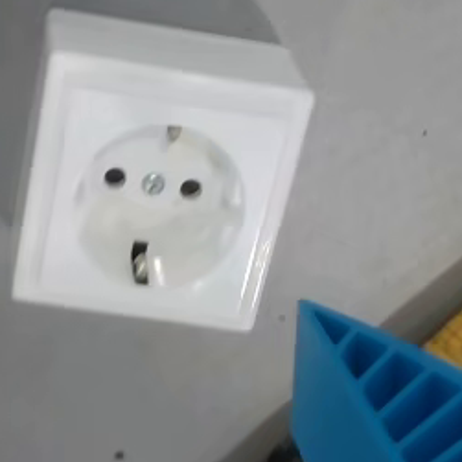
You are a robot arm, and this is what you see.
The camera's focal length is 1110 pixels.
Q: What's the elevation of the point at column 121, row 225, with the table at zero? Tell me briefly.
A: It's 1.3 in up.
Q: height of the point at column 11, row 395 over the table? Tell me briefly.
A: Its height is 0.0 in.
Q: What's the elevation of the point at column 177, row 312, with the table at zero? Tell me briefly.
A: It's 1.9 in up.
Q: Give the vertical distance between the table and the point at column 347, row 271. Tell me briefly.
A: Its height is 0.0 in.
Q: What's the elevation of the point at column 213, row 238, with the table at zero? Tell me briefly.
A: It's 1.7 in up.
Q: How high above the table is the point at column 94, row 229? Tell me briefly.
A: It's 1.6 in up.
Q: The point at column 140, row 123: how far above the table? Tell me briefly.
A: It's 1.9 in up.
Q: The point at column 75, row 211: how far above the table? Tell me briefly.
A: Its height is 1.9 in.
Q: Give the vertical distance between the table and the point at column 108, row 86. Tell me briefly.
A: Its height is 1.9 in.
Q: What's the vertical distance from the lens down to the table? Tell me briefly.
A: It's 11.5 in up.
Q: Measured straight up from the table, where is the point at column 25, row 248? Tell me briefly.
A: It's 1.9 in up.
